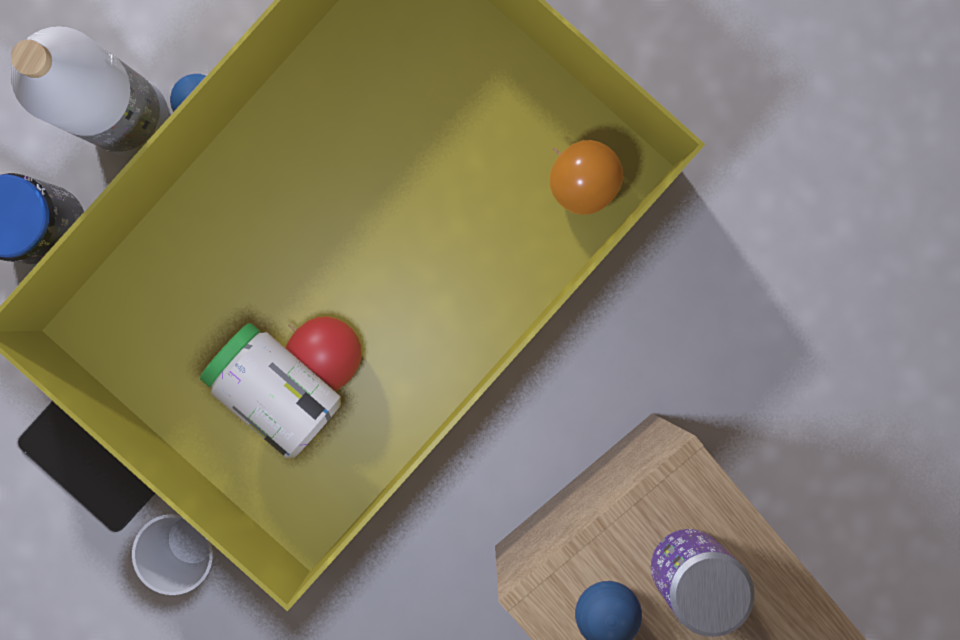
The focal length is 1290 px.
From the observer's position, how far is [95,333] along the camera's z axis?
1.40 m

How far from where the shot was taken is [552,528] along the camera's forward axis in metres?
1.24

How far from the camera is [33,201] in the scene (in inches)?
50.12

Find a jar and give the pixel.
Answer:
(270, 390)

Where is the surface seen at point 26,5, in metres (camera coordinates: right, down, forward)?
(-0.494, -0.343, 1.403)

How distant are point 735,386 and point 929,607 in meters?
0.32

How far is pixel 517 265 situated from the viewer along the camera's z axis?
1.40 metres

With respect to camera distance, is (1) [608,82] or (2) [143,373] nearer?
(1) [608,82]

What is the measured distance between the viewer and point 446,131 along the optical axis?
4.592 feet

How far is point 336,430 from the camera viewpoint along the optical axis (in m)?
1.40

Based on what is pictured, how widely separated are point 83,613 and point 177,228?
0.43m

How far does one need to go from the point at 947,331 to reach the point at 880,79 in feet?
0.93

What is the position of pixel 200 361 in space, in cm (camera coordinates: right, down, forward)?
(-30.4, 4.5, 139.9)

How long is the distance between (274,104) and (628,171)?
15.42 inches

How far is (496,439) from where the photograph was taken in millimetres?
1402

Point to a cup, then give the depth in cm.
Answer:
(171, 555), 139.0 cm

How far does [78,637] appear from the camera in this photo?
1401 millimetres

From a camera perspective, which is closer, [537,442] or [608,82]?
[608,82]
